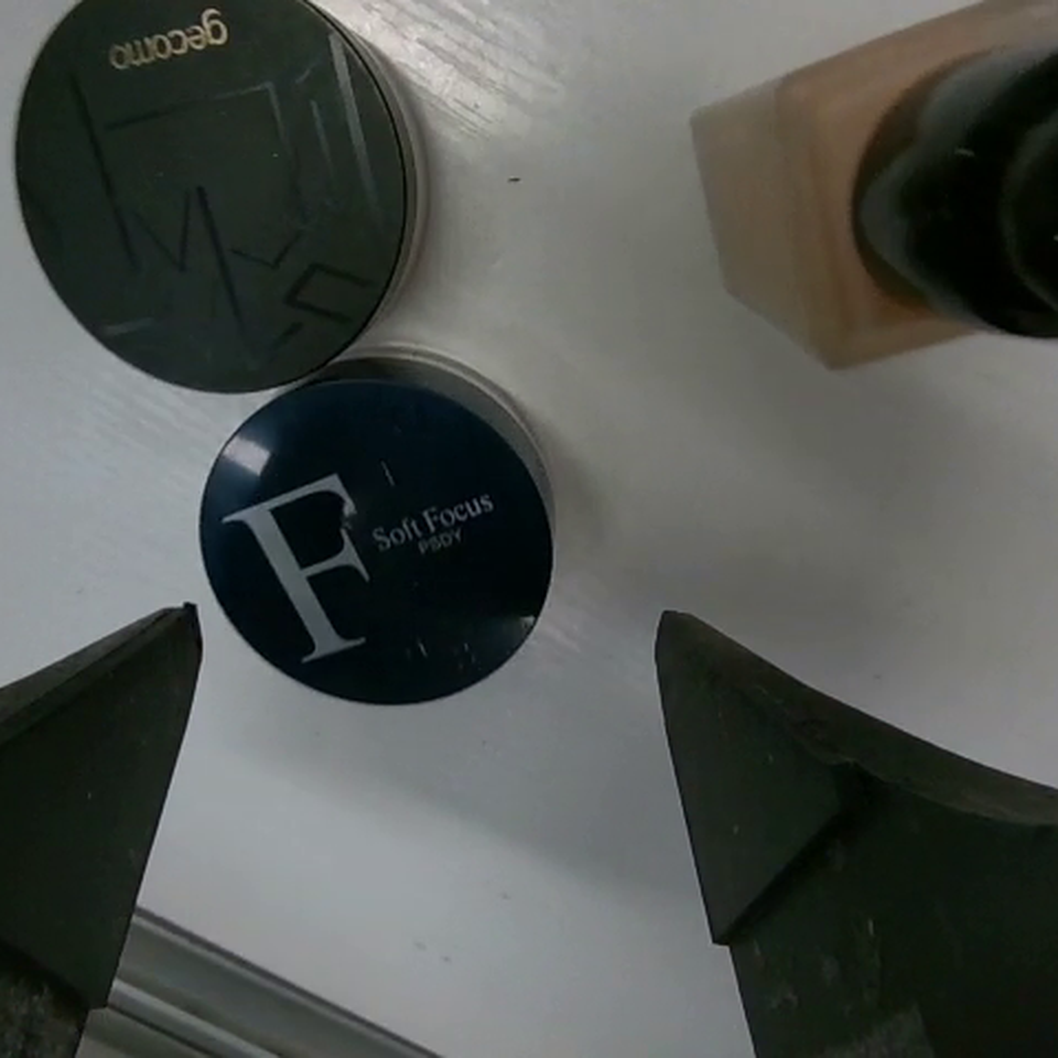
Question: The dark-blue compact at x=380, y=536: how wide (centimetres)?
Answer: 6.1 cm.

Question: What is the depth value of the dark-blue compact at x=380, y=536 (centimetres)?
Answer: 14.6 cm.

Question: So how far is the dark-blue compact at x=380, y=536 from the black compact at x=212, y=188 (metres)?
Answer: 0.060 m.

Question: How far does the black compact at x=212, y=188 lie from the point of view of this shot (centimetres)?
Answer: 12.9 cm.

